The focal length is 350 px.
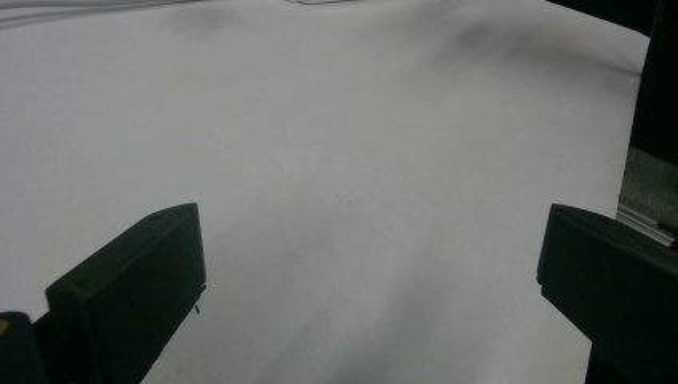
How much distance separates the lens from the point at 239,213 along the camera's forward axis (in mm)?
175

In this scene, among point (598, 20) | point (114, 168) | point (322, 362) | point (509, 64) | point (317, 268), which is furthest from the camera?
point (598, 20)

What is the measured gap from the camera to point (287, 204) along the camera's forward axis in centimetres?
18.4

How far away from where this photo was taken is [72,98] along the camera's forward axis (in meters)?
0.212

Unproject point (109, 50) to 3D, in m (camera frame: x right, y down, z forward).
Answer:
(-0.167, -0.103, 0.250)

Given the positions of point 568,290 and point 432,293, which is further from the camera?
point 432,293

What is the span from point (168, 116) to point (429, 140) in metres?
0.169

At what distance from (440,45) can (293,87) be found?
16.7 cm

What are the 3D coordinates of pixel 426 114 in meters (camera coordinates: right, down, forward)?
(0.064, -0.057, 0.255)

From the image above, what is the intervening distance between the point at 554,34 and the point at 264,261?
42.1 cm

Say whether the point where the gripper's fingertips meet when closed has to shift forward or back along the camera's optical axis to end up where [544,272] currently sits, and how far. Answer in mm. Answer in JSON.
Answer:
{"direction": "back", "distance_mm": 32}

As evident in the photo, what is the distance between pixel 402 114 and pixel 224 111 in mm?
123

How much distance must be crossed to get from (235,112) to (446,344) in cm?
18.0

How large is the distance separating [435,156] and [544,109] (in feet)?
0.423

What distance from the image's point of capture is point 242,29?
0.976ft

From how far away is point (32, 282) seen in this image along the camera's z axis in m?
0.139

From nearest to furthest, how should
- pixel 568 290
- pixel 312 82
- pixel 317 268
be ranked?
pixel 568 290 < pixel 317 268 < pixel 312 82

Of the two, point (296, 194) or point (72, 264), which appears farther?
point (296, 194)

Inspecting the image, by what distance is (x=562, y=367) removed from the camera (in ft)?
0.485

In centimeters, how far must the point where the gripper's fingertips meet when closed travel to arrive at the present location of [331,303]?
5.8

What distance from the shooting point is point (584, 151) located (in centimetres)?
25.5

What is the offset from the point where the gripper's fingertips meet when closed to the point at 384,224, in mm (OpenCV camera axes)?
(14, 10, 71)

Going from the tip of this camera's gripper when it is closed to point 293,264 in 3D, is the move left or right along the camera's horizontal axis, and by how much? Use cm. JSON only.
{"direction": "left", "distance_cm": 3.1}

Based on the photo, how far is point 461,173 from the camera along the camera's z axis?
0.219 m

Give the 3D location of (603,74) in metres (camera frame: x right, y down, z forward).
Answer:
(0.264, -0.118, 0.344)

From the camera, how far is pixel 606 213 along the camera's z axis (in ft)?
0.703
